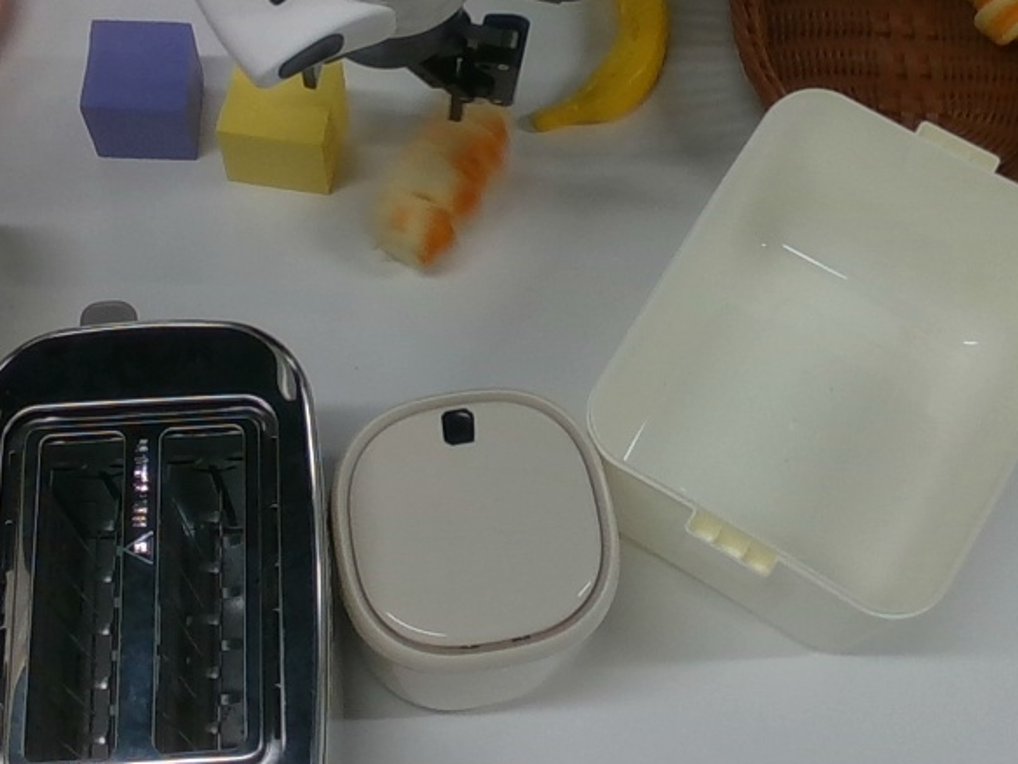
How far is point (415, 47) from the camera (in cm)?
72.1
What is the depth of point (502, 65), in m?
0.765
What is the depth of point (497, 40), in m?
0.765
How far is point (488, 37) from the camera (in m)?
0.765
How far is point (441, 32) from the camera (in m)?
0.723
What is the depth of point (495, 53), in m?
0.765
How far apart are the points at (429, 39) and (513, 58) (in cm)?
6.4
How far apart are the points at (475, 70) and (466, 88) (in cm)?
1.3
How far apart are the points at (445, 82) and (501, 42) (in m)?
0.043
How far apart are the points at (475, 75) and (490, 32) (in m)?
0.052
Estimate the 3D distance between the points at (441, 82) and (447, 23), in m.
0.080
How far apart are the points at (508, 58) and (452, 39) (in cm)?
2.9
